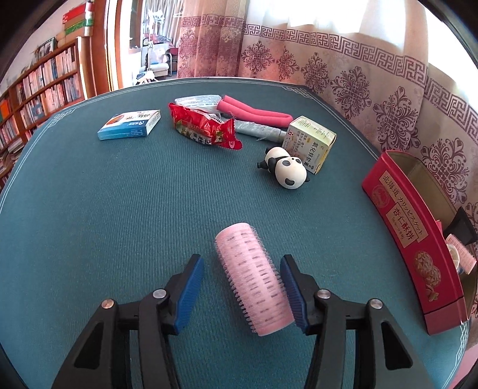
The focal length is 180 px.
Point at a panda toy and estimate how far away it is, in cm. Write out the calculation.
Position in the image: (289, 172)
Endpoints: (265, 153), (303, 182)
Size in pixels = sqrt((303 - 265)**2 + (182 - 153)**2) = 48 px
True size ~ 4.8 cm
Depth = focal length * true size / size in pixels = 180 * 4.8 / 48 = 18.0 cm
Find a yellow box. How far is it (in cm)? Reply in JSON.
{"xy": [307, 141], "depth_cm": 18.2}
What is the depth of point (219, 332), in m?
0.10
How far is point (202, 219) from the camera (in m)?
0.15
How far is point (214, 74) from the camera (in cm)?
55.2
